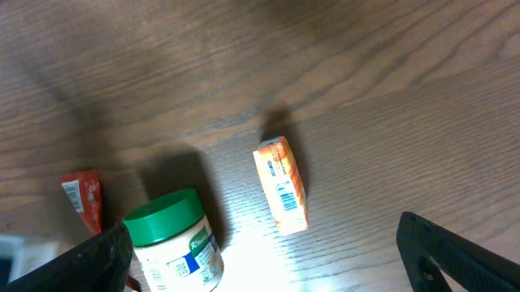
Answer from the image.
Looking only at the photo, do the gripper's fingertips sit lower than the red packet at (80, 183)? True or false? True
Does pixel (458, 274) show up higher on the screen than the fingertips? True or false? False
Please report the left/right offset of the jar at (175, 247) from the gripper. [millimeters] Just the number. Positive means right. -65
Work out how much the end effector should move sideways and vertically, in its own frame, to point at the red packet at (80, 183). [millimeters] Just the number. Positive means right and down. [-178, 73]
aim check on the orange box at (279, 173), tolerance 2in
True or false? True
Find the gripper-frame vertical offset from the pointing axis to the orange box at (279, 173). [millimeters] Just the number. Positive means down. 35
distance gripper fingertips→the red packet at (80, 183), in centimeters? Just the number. 24.3
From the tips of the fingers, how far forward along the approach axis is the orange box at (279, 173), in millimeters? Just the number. 106
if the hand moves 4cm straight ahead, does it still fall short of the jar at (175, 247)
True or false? True
